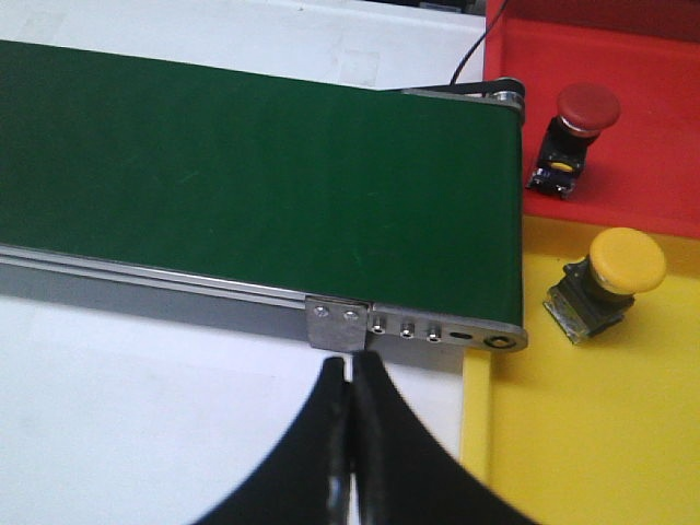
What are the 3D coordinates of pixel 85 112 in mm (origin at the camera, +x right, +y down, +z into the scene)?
(-159, -84, 330)

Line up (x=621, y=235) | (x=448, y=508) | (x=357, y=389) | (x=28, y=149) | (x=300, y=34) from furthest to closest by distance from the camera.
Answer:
(x=300, y=34), (x=28, y=149), (x=621, y=235), (x=357, y=389), (x=448, y=508)

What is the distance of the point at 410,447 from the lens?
0.253 feet

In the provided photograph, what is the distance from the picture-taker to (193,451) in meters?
0.302

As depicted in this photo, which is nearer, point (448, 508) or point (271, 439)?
point (448, 508)

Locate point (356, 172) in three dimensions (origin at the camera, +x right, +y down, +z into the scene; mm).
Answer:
(6, -45, 313)

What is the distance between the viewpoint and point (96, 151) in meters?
0.316

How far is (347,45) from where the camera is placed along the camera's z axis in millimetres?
472

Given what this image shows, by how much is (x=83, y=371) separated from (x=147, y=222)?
10.4 cm

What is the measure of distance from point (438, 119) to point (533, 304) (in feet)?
0.439

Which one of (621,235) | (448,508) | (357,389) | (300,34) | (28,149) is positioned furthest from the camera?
(300,34)

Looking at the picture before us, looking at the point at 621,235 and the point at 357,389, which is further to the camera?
the point at 621,235

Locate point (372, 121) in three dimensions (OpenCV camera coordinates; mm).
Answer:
(16, -79, 333)

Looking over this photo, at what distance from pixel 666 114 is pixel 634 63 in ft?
0.193

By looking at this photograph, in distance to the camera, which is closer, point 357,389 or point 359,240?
point 357,389

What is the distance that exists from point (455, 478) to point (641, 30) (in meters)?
0.528

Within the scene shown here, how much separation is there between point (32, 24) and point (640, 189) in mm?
518

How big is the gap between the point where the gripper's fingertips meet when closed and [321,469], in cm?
4.5

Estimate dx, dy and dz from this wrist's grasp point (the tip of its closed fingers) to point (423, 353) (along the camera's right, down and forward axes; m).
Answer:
(0.045, 0.032, 0.215)

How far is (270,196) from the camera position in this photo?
303 millimetres

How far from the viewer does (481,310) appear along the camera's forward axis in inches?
10.69

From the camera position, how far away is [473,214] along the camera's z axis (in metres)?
0.300

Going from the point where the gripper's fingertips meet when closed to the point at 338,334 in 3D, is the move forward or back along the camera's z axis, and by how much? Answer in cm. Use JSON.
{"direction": "forward", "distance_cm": 18.9}

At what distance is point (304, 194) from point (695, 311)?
263mm

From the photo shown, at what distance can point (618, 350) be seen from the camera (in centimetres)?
33.6

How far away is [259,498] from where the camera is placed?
66 mm

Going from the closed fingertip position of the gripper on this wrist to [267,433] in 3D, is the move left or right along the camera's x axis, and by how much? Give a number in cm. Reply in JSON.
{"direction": "left", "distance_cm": 4.8}
